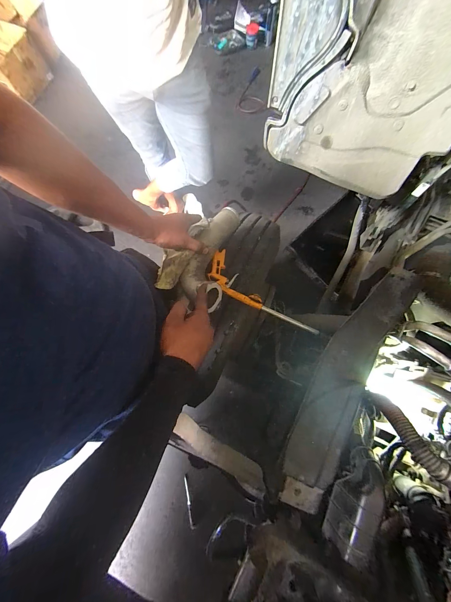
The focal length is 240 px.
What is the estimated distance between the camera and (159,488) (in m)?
1.159

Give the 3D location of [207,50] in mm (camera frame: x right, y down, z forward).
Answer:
(-133, -1804, 1763)

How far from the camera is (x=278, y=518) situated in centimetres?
45.4

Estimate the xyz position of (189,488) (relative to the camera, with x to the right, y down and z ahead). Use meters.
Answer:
(-0.168, 0.871, 1.133)

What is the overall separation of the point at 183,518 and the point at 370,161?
1.520 metres

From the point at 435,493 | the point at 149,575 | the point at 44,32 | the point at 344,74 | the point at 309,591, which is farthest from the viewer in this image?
the point at 44,32

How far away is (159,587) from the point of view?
3.363 ft

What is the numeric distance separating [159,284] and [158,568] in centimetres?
130.9

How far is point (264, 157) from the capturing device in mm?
1529

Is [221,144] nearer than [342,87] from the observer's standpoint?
No

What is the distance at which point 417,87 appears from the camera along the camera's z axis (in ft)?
1.587

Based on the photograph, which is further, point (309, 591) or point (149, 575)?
point (149, 575)

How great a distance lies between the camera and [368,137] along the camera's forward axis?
55.2 centimetres

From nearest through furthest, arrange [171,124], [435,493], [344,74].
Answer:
[344,74]
[435,493]
[171,124]

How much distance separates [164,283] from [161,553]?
50.29 inches

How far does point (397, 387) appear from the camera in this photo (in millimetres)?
695

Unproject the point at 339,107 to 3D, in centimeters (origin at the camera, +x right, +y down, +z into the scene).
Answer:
(25.2, -42.4, 53.7)

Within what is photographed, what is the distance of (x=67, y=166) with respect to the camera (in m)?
0.338

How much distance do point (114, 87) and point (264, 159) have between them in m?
1.049

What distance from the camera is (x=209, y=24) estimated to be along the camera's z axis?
5.850ft

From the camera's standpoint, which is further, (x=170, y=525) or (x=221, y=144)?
(x=221, y=144)

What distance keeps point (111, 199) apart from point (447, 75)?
2.185ft

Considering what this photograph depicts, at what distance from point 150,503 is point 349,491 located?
1125 millimetres
